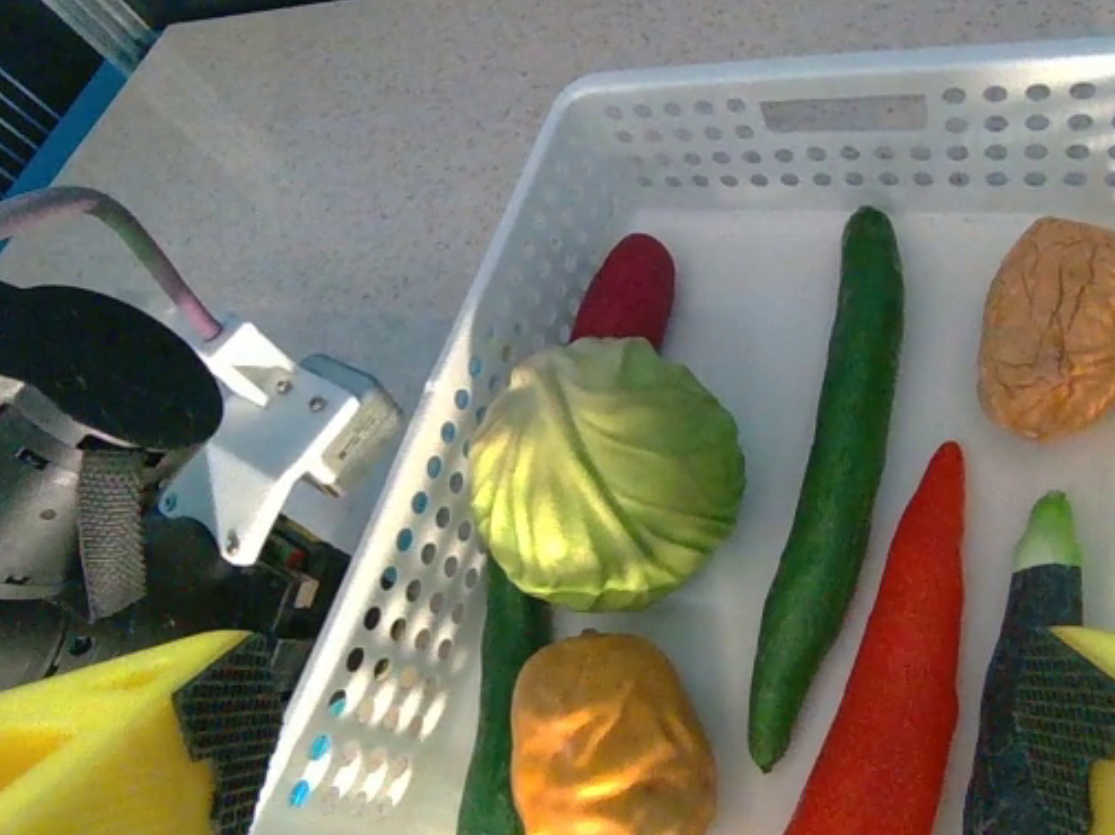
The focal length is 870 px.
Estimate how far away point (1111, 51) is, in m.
0.296
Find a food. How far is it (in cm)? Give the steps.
Position in the image: (604, 470)
Endpoints: (470, 474), (743, 474)
Size in the image = 743 − 470 = 273 px
Real size ≈ 9.7 cm
Depth = focal length × real size ÷ size in the image = 870 × 9.7 ÷ 273 = 30.9 cm
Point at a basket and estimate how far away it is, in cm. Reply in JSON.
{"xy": [873, 91], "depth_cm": 34.1}
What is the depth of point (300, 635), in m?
0.297
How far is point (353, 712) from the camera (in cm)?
29.9
